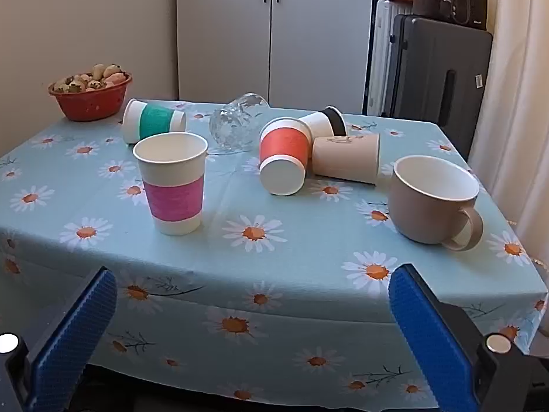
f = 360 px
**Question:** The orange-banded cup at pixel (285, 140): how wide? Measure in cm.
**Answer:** It measures about 6.0 centimeters.

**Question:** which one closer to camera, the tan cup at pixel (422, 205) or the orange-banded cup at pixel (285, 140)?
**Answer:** The tan cup is nearer.

